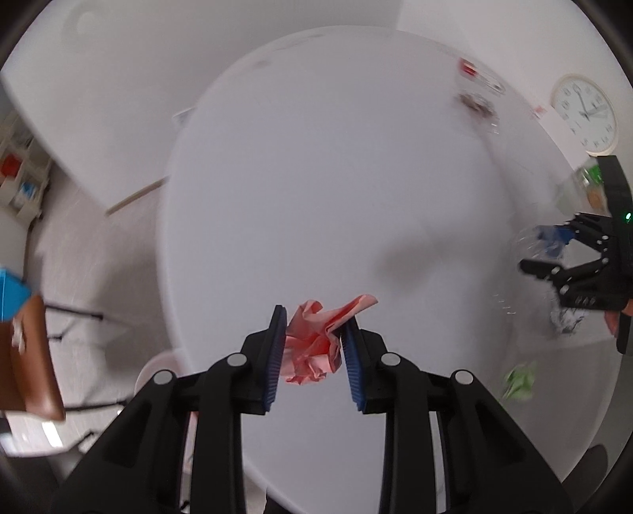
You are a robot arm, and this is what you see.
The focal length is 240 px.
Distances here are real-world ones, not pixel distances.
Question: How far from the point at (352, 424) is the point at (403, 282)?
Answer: Just about 11.7 cm.

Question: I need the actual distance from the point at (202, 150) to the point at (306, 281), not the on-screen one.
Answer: I'd say 17.3 cm.

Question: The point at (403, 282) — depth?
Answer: The point at (403, 282) sits about 18.4 cm away.

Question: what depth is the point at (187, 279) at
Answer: 17.1 cm or so.

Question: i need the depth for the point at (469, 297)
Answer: The camera is 18.5 cm from the point at (469, 297).

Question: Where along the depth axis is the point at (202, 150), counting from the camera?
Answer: 21.5 cm, roughly.

